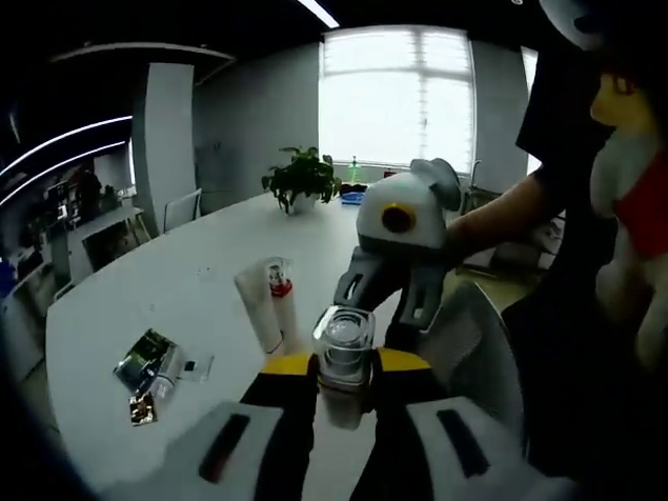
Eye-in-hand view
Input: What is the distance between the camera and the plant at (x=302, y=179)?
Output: Around 0.98 m.
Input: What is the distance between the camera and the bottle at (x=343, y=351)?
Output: Around 0.10 m.
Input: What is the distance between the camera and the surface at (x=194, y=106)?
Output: Around 2.79 m.
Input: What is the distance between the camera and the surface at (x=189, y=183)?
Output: Around 2.49 m.
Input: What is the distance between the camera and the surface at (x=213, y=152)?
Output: Around 2.98 m.
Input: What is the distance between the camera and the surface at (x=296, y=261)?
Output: Around 0.67 m.
